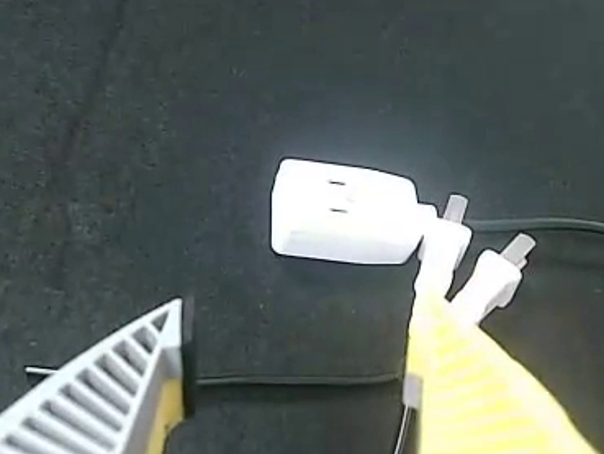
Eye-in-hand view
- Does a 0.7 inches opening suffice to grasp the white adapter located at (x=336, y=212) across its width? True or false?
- false
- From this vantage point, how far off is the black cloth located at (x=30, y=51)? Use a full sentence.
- From the lens, the black cloth located at (x=30, y=51) is about 11.7 inches away.
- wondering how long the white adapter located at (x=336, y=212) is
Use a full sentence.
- A ruler laid along the white adapter located at (x=336, y=212) would read about 2.1 inches.
